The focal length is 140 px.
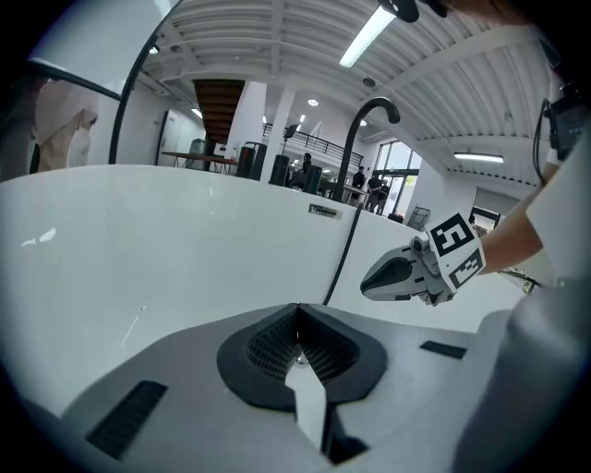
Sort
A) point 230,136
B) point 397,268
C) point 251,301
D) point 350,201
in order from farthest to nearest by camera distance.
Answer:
point 350,201, point 230,136, point 251,301, point 397,268

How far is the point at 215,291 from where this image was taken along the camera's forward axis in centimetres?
40.6

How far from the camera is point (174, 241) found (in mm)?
344

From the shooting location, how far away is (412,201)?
15.684 feet

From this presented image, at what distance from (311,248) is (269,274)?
0.521ft

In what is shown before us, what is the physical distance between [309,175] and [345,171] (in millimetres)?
126

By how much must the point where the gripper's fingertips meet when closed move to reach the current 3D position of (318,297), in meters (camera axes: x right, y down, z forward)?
(0.068, 0.172, 0.368)

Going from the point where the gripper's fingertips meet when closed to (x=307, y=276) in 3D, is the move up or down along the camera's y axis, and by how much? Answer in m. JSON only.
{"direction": "down", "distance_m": 0.083}

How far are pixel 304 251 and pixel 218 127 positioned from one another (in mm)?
5150

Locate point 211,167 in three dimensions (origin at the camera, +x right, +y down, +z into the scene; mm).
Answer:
(-2361, -1877, 3266)

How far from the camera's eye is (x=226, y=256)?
39.1 cm

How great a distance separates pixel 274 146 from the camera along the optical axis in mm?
2511

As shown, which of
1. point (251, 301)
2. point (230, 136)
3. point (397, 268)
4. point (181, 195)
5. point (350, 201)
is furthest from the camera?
point (350, 201)

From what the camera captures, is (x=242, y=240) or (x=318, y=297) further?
(x=318, y=297)

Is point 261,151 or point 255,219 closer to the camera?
point 255,219

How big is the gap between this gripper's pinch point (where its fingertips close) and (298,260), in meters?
0.33

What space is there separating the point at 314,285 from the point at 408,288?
33.4 cm

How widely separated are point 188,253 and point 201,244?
0.185 feet

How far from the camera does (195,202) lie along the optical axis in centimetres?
33.9

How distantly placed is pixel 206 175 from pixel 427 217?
20.689 ft

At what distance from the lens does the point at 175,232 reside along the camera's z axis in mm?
341

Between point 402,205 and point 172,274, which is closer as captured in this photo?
point 172,274

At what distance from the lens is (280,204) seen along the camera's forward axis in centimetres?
38.5

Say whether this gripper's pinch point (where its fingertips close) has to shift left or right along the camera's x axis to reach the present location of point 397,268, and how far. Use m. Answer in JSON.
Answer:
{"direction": "right", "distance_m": 0.162}

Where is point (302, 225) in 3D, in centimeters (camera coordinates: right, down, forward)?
(1.6, -3.0, 41.3)

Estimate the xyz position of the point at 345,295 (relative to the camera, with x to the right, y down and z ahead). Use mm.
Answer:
(189, 231, 503)

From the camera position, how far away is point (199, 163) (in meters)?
3.19
